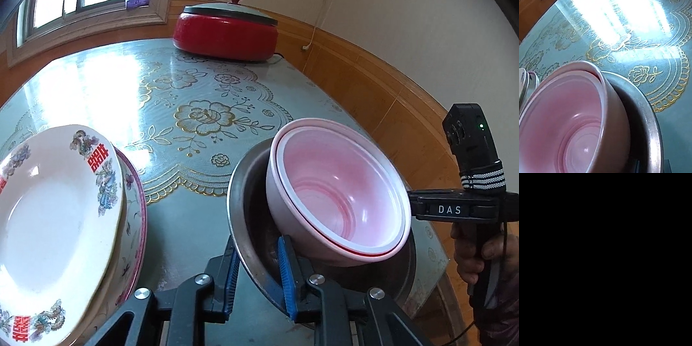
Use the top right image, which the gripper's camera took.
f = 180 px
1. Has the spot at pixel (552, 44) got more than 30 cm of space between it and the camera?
Yes
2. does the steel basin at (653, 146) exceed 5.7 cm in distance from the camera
Yes
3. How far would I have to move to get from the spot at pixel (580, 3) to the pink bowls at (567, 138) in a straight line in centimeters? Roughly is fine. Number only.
55
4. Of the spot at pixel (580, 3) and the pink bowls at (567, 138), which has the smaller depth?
pink bowls at (567, 138)
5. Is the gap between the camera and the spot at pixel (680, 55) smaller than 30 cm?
Yes
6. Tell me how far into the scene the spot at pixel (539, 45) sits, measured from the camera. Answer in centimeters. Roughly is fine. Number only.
55
